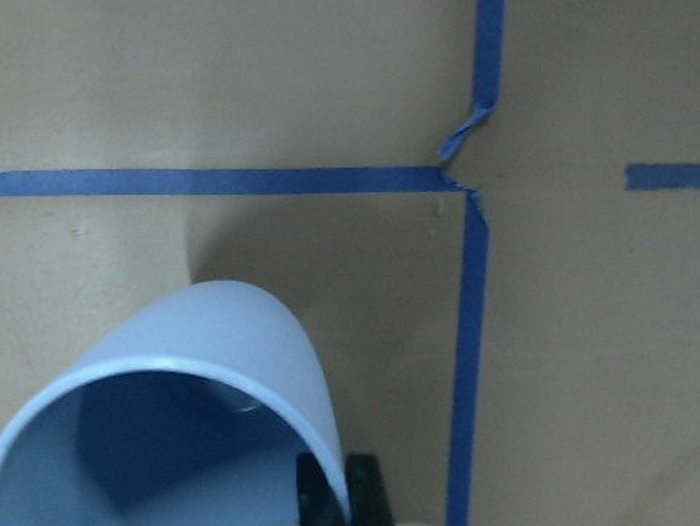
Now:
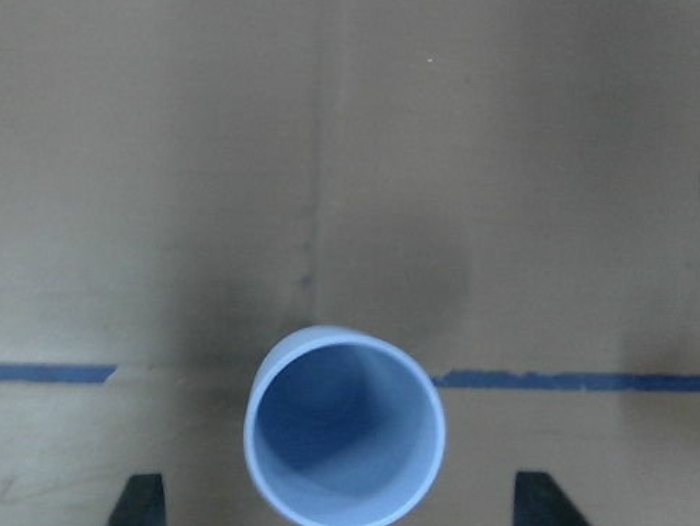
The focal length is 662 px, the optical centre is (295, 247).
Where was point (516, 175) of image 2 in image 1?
out of view
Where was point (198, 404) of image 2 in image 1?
out of view
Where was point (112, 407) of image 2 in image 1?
out of view
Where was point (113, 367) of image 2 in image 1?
out of view
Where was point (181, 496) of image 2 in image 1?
out of view
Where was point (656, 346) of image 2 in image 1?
out of view
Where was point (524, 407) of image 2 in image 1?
out of view
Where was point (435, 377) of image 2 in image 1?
out of view
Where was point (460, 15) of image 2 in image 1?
out of view
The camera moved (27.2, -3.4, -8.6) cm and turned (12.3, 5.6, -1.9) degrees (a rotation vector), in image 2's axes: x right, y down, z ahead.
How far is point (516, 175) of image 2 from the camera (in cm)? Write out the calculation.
Match in image 1: out of view, so can't triangulate
Depth ≈ 36.9 cm
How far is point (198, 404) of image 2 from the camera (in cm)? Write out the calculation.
Match in image 1: out of view, so can't triangulate
Depth ≈ 36.0 cm
